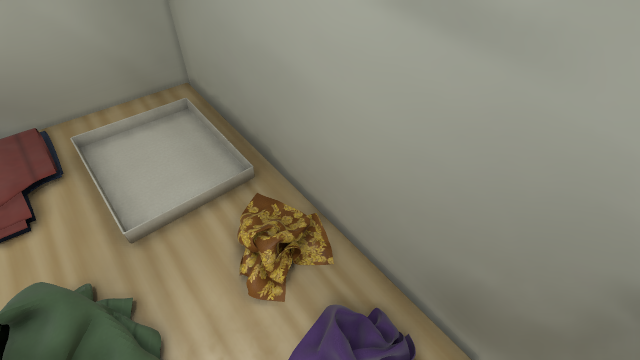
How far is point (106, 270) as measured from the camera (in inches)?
22.95

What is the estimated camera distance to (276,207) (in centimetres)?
70.5

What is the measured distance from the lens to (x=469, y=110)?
338 mm

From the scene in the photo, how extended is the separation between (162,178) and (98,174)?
14.9 centimetres

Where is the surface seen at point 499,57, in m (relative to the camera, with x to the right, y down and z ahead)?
(0.172, -0.117, 0.291)

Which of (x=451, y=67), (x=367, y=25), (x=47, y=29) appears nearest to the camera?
(x=451, y=67)

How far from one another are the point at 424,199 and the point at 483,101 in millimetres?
175

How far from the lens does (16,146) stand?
0.732 metres

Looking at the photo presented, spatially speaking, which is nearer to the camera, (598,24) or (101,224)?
(598,24)

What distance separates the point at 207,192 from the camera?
68.1 cm

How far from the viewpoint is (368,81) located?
0.429 m

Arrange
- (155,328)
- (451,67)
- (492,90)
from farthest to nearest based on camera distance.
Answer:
1. (155,328)
2. (451,67)
3. (492,90)

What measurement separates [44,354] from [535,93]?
671 millimetres

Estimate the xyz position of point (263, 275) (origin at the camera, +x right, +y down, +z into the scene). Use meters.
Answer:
(-0.107, 0.181, 0.576)

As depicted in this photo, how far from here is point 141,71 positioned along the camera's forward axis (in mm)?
904

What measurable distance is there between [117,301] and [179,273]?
0.344 feet

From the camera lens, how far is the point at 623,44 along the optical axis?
0.225 meters

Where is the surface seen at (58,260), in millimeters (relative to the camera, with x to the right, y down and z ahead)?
(-505, 155, 588)

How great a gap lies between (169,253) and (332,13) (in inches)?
21.01

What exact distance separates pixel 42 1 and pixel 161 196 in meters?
0.503

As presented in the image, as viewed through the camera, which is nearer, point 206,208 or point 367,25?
point 367,25

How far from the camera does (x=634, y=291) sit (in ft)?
0.977

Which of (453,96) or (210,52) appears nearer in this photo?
(453,96)
